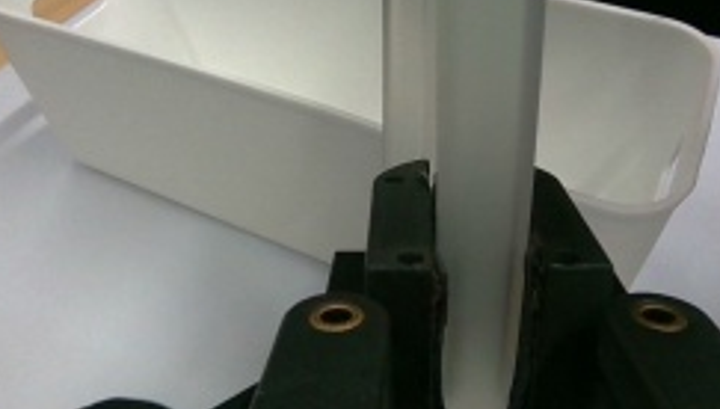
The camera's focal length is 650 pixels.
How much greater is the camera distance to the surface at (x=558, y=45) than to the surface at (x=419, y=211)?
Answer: ~0.157 metres
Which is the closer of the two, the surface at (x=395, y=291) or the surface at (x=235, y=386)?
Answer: The surface at (x=395, y=291)
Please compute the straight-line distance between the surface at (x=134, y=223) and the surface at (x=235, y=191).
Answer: ~0.065 metres
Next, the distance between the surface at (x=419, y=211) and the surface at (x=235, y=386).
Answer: ~0.176 metres
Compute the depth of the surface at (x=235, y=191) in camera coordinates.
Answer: ~0.263 metres
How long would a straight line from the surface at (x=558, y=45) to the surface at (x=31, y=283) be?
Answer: ~0.238 metres
